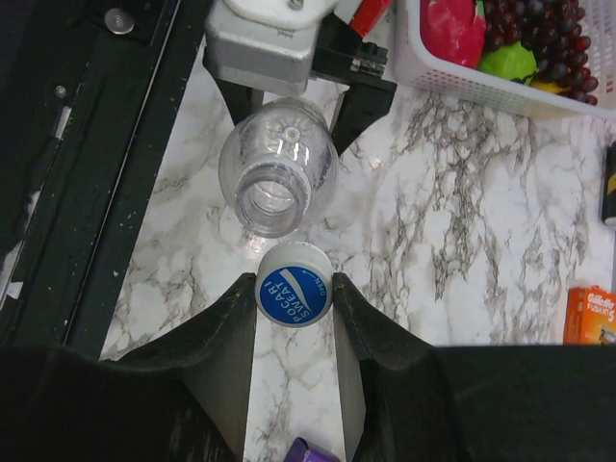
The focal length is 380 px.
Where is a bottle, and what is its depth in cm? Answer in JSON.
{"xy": [279, 156], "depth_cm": 15.4}
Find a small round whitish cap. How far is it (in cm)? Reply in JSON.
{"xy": [294, 274], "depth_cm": 13.2}
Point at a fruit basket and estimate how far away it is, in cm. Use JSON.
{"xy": [418, 67], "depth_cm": 45.6}
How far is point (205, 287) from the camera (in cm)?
41.5
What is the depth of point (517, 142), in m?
0.581
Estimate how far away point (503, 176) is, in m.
0.565
